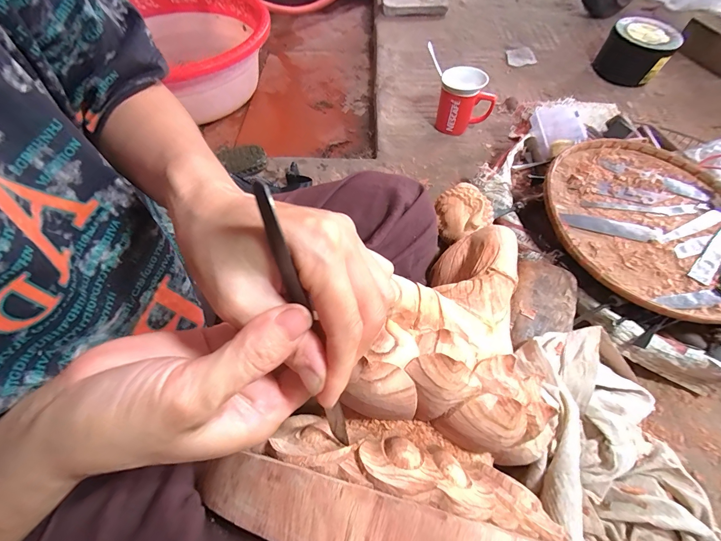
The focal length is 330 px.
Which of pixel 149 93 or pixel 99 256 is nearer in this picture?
pixel 99 256

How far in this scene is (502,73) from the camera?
2.794ft

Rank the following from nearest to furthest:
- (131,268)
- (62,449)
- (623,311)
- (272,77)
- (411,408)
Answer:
1. (62,449)
2. (411,408)
3. (131,268)
4. (623,311)
5. (272,77)

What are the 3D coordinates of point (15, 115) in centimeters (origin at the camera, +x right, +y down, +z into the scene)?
(-17.0, -7.6, 16.1)

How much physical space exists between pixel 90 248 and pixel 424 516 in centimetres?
23.9

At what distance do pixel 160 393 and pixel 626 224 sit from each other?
0.556 meters

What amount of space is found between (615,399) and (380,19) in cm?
116.1

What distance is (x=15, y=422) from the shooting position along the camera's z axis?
0.132 metres

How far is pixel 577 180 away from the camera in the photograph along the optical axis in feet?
1.566

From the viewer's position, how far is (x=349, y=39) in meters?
1.071

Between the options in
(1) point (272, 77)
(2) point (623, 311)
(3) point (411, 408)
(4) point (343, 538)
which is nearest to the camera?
(4) point (343, 538)

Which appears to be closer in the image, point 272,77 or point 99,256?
point 99,256

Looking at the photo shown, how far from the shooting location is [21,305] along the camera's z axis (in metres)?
0.161

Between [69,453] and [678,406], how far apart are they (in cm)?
60.5

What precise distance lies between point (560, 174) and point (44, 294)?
57.9 centimetres

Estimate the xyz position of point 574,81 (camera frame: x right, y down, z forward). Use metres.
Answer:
(0.536, -0.473, 0.818)

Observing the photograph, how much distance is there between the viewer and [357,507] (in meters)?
0.150

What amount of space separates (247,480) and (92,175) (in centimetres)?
19.7

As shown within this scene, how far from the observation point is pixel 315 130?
85.5cm

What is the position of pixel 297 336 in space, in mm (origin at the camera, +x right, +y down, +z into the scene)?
(-26, 27, 134)

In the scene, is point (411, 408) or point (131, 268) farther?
point (131, 268)

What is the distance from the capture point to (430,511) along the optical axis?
0.496ft

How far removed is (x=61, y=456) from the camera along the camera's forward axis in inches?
4.68
